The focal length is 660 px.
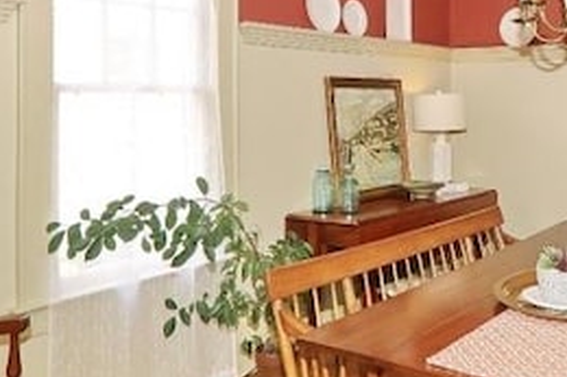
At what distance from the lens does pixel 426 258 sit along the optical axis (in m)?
3.05

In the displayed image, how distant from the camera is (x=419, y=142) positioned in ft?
14.2

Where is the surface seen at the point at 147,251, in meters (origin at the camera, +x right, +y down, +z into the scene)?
(-0.53, 0.25, 2.91)

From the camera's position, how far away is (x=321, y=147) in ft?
11.9

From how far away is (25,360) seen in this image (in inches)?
107

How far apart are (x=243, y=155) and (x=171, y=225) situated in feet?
1.86

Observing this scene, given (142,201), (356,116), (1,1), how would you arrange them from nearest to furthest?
(1,1) → (142,201) → (356,116)

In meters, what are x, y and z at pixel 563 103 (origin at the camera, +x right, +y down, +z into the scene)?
(1.85, -0.56, 4.04)

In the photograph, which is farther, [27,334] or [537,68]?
[537,68]

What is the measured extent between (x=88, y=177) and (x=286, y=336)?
1304 millimetres

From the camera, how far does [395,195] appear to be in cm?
392

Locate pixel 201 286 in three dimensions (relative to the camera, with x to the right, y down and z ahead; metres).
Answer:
(-0.34, 0.44, 3.20)

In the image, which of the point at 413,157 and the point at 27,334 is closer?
the point at 27,334

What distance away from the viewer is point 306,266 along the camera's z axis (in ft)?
6.45

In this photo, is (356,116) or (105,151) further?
(356,116)

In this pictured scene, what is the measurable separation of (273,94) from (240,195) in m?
0.53

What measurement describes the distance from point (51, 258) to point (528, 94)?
303cm

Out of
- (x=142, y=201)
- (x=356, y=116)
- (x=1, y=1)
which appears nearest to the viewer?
(x=1, y=1)

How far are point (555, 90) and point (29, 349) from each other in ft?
10.7

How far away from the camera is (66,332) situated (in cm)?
281

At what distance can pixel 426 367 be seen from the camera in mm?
1482

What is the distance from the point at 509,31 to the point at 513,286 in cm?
279

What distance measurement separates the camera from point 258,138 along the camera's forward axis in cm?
333
